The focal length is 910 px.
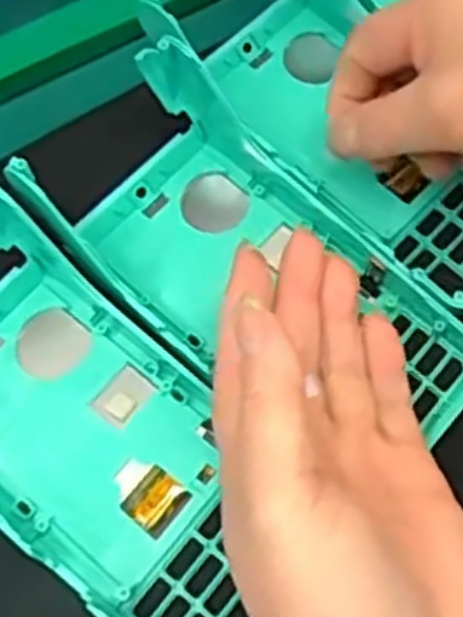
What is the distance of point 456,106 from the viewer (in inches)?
11.00

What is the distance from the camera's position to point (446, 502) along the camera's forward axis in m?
0.279

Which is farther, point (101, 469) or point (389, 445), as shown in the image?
point (101, 469)

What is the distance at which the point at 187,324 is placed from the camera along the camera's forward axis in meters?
0.343

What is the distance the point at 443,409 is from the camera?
319mm

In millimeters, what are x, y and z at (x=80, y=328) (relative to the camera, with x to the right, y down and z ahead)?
(-55, 7, 345)

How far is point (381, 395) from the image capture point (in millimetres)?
301

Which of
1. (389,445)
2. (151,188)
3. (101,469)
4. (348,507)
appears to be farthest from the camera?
(151,188)

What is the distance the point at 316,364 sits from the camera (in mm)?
300

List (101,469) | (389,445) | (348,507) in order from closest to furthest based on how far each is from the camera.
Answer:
(348,507)
(389,445)
(101,469)

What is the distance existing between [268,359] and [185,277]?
0.106m

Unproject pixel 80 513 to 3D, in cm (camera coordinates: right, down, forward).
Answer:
(-5.0, 6.8, 32.0)

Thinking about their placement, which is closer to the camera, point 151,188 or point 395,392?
point 395,392

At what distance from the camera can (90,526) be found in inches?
12.53

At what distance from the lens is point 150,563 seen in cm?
31.5

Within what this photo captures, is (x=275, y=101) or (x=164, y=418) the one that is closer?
(x=164, y=418)

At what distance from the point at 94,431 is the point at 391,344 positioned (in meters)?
0.108

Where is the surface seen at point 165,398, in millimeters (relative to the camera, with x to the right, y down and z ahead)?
(-23, 31, 333)

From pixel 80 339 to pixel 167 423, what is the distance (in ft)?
0.151

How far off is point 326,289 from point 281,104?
0.105m

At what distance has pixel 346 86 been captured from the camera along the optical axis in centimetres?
32.2

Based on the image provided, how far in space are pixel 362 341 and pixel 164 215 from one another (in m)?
0.102

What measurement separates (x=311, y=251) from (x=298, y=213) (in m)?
0.049
